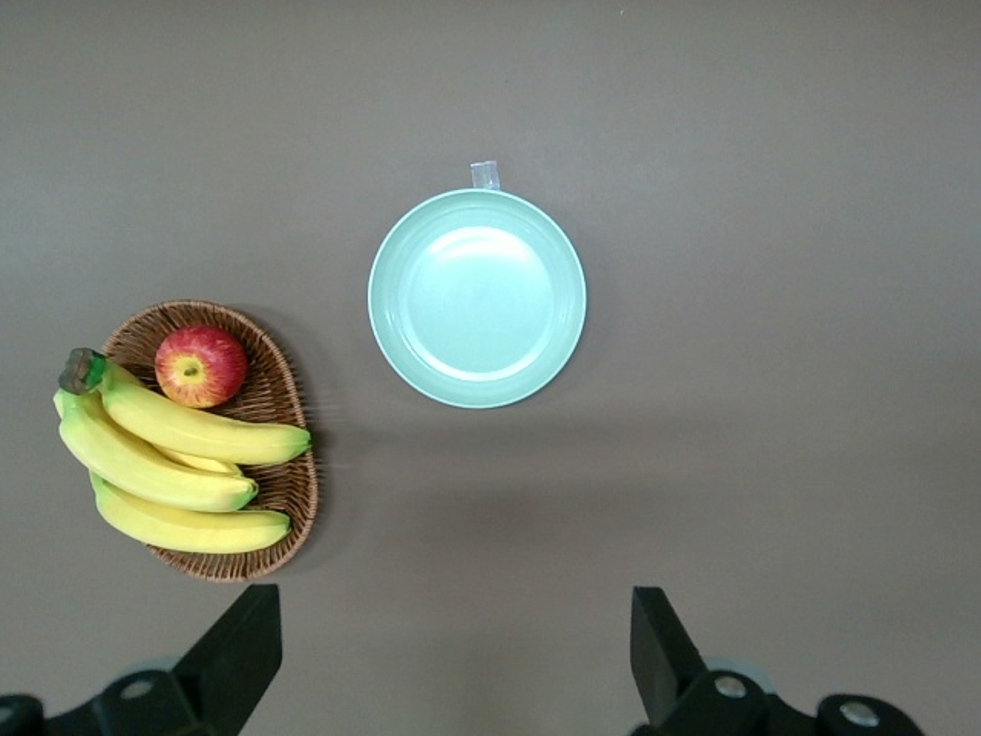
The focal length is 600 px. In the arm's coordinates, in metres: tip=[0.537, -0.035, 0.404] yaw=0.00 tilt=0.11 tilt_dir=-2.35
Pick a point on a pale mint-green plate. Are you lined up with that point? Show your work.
Pale mint-green plate: at (475, 298)
Spot straight below the gripper: (518, 369)
Error right in the picture ≈ -0.038 m
Error up in the picture ≈ 0.066 m
Picture right, in the arm's axes = (cos(yaw), sin(yaw)) = (cos(0.00), sin(0.00)) = (1.000, 0.000)
Picture up, in the arm's axes = (-sin(yaw), cos(yaw)) = (0.000, 1.000)
Move = error right × picture right + error up × picture up = -0.038 × (1.000, 0.000) + 0.066 × (0.000, 1.000) = (-0.038, 0.066) m
Goal = tip + move = (0.537, -0.035) + (-0.038, 0.066) = (0.499, 0.031) m
Length of the move = √((-0.038)² + 0.066²) = 0.076 m
Lined up (within 0.02 m)? 0.076 ≥ 0.02, so no
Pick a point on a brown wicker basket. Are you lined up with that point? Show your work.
Brown wicker basket: at (288, 391)
Spot straight below the gripper: (518, 369)
Error right in the picture ≈ -0.216 m
Error up in the picture ≈ -0.017 m
Picture right, in the arm's axes = (cos(yaw), sin(yaw)) = (cos(0.00), sin(0.00)) = (1.000, 0.000)
Picture up, in the arm's axes = (-sin(yaw), cos(yaw)) = (0.000, 1.000)
Move = error right × picture right + error up × picture up = -0.216 × (1.000, 0.000) + (-0.017) × (0.000, 1.000) = (-0.216, -0.017) m
Goal = tip + move = (0.537, -0.035) + (-0.216, -0.017) = (0.321, -0.052) m
Length of the move = √((-0.216)² + (-0.017)²) = 0.217 m
Lined up (within 0.02 m)? 0.217 ≥ 0.02, so no
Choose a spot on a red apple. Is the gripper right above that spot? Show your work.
Red apple: at (201, 365)
Spot straight below the gripper: (518, 369)
Error right in the picture ≈ -0.281 m
Error up in the picture ≈ 0.013 m
Picture right, in the arm's axes = (cos(yaw), sin(yaw)) = (cos(0.00), sin(0.00)) = (1.000, 0.000)
Picture up, in the arm's axes = (-sin(yaw), cos(yaw)) = (0.000, 1.000)
Move = error right × picture right + error up × picture up = -0.281 × (1.000, 0.000) + 0.013 × (0.000, 1.000) = (-0.281, 0.013) m
Goal = tip + move = (0.537, -0.035) + (-0.281, 0.013) = (0.256, -0.022) m
Length of the move = √((-0.281)² + 0.013²) = 0.281 m
Lined up (within 0.02 m)? 0.281 ≥ 0.02, so no
